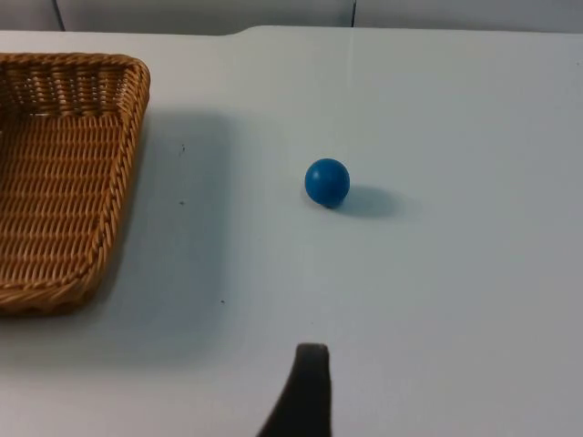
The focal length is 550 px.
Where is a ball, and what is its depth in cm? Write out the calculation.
Pixel: (327, 182)
Edges: (306, 171), (348, 192)
Apparent span = √((348 - 306)² + (192 - 171)²) = 47 px
Physical span ≈ 4.3 cm
Depth = focal length · physical span / apparent span = 550 · 4.3 / 47 = 50.3 cm
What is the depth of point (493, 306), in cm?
46.4
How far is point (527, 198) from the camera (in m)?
0.548
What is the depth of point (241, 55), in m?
0.705
